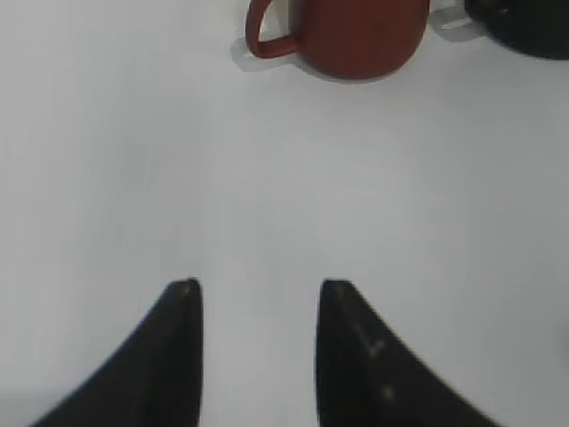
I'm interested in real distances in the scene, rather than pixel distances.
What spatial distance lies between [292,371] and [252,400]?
0.88 inches

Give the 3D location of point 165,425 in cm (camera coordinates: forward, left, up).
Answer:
(8.2, 1.5, -2.6)

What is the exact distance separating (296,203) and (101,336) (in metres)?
0.124

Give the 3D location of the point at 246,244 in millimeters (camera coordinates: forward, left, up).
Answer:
(339, 20, -16)

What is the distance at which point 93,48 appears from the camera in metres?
0.433

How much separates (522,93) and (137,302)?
0.882 feet

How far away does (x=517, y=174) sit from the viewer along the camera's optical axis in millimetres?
371

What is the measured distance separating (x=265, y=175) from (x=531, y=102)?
175mm

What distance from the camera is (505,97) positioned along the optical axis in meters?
0.409

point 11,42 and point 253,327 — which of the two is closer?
point 253,327

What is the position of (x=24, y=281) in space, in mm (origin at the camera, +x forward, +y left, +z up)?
(323, 132, -34)

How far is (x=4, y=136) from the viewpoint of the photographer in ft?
1.252

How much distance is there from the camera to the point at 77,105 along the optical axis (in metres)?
0.399

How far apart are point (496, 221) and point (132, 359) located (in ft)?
0.970

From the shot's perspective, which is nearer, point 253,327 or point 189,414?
point 189,414

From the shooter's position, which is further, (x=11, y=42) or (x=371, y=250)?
(x=11, y=42)

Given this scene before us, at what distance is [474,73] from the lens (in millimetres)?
422

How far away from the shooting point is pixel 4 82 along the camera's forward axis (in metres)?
0.410

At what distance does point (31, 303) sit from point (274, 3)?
27.4cm

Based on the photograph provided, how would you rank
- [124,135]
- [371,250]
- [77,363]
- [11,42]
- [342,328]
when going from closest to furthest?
1. [342,328]
2. [77,363]
3. [371,250]
4. [124,135]
5. [11,42]

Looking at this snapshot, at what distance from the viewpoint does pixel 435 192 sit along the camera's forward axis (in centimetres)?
36.3

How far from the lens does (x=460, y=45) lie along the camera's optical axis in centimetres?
43.9

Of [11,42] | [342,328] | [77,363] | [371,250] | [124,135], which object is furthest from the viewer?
[11,42]
